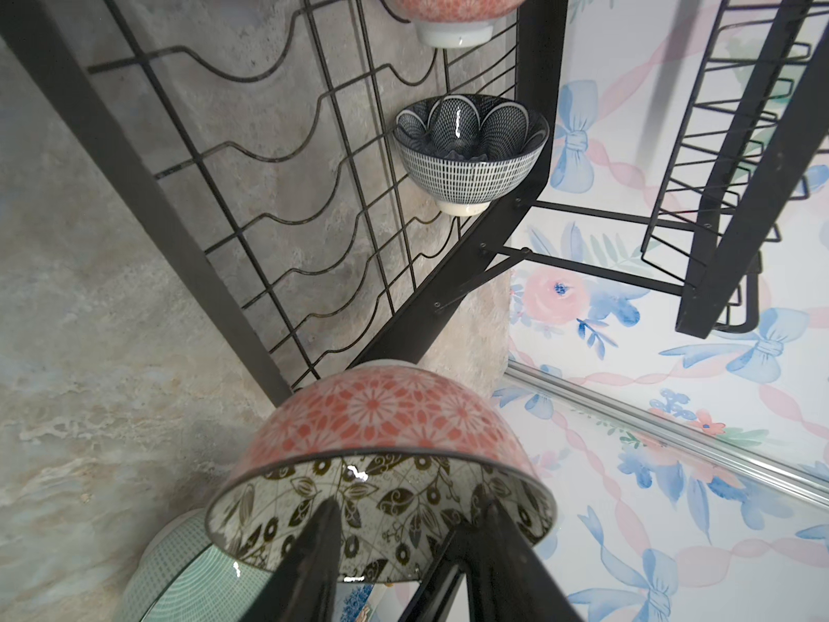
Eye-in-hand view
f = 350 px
The arm's lateral step to align the jaws with the dish rack at (732, 221) is 17 cm right.
The side-to-side move that centers the gripper on the lattice bowl at (470, 141) is 5 cm right.
In the wrist camera image, pointing straight at the lattice bowl at (470, 141) requires the gripper to move up.
Looking down the gripper's axis, the fingertips are behind the lattice bowl at (470, 141) by 26 cm.
Looking down the gripper's axis, the fingertips are behind the dish rack at (732, 221) by 13 cm.
